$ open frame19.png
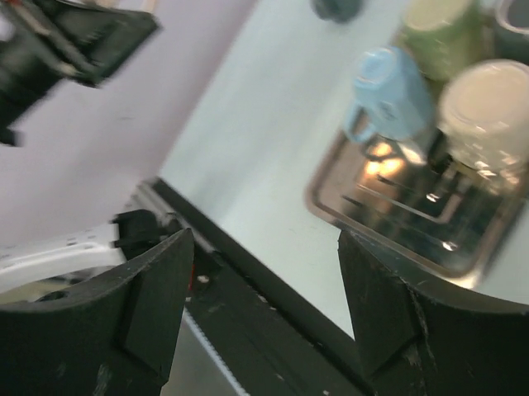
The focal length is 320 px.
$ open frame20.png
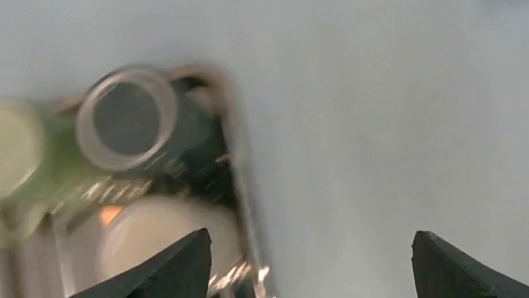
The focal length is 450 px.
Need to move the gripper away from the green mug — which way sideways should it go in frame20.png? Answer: right
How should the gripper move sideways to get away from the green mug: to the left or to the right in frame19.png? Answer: left
